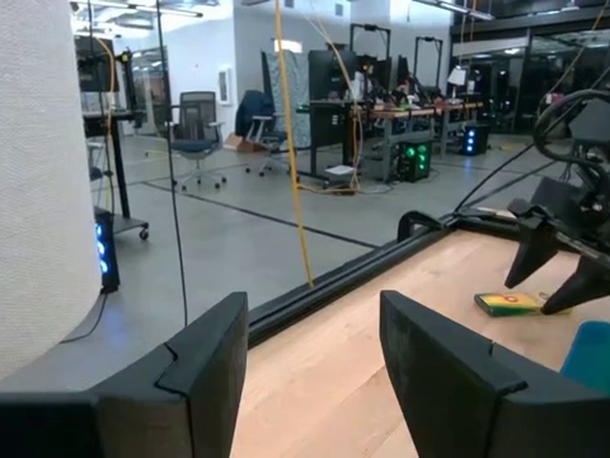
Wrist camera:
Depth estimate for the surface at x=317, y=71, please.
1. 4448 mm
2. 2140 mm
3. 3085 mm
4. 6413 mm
1
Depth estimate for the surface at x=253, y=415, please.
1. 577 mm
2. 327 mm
2
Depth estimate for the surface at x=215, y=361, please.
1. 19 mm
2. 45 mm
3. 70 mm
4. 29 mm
3
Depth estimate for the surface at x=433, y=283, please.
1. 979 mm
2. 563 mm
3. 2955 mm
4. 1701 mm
2
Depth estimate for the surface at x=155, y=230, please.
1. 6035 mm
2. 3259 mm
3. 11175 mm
2
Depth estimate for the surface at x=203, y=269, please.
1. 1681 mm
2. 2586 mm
2
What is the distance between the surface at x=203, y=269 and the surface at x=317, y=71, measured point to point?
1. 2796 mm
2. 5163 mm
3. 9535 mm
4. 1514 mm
1
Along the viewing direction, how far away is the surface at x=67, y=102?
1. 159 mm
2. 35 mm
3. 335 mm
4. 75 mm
1
